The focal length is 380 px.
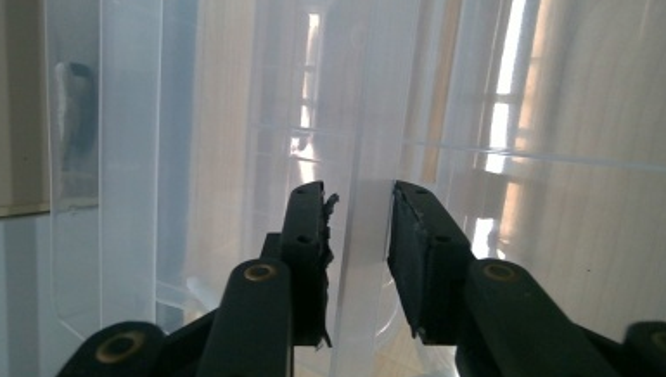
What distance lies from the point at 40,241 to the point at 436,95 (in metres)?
1.320

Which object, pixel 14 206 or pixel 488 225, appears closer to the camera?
pixel 488 225

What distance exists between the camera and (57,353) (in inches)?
48.02

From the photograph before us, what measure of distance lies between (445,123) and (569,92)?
2.95 inches

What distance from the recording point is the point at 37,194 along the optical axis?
1.122 metres

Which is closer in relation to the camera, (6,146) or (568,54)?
(568,54)

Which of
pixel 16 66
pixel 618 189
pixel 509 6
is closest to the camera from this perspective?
pixel 618 189

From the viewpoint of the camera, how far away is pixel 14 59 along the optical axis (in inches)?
40.66

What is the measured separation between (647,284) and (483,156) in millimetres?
115

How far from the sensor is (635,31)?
0.210 meters

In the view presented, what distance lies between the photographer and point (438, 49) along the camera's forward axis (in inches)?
10.41

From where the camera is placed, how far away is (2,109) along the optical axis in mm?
1026

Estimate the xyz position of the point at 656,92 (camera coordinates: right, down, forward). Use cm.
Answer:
(17.5, -5.2, 20.8)

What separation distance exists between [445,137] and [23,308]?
1.398 meters

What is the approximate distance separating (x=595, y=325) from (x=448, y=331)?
20.8 centimetres

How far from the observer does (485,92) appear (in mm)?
252

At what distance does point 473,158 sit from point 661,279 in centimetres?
12.2

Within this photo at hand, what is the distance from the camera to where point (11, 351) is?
110.7 centimetres

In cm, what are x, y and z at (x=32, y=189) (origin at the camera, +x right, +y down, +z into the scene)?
(-92.2, 0.2, 110.9)

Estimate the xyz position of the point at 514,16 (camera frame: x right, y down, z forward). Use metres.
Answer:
(0.114, -0.108, 0.239)

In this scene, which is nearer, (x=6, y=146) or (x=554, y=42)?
(x=554, y=42)

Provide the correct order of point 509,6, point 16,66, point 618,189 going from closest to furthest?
point 618,189, point 509,6, point 16,66

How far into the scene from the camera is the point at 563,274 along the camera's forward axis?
0.238 metres
